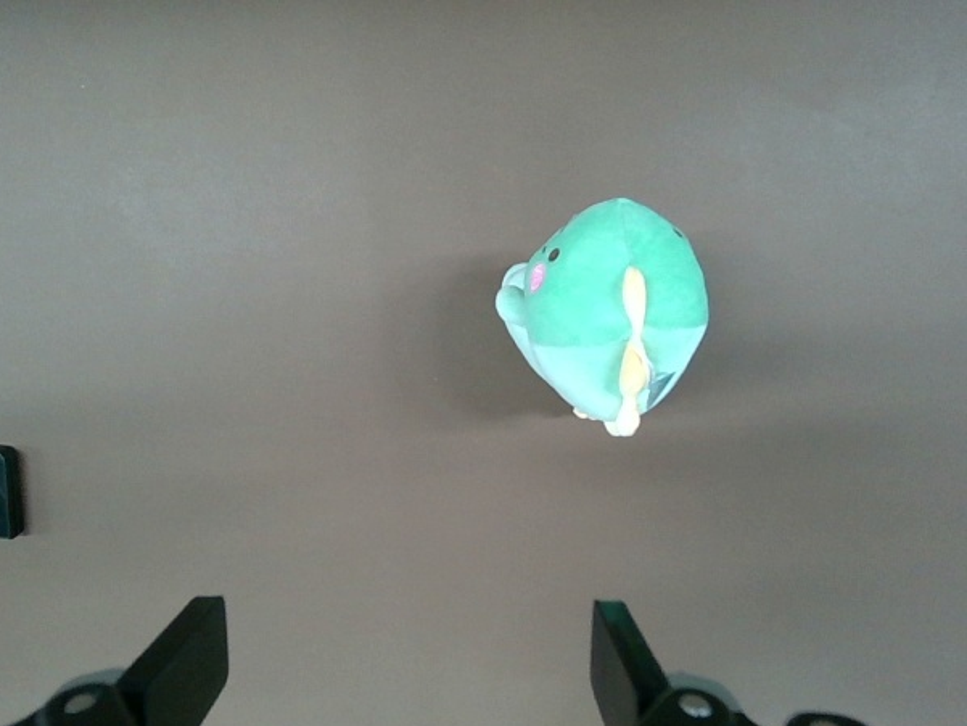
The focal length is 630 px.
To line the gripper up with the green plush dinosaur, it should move 9.0 cm right and 8.0 cm up.
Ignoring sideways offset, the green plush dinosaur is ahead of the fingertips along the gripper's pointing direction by 17.4 cm.
